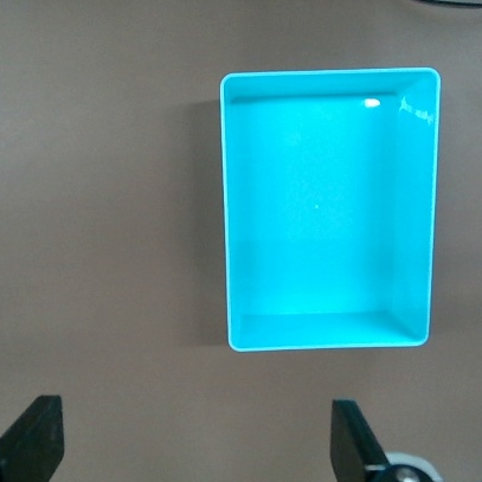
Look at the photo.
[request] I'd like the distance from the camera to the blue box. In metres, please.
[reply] Looks like 0.582 m.
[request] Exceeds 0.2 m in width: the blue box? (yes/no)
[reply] yes
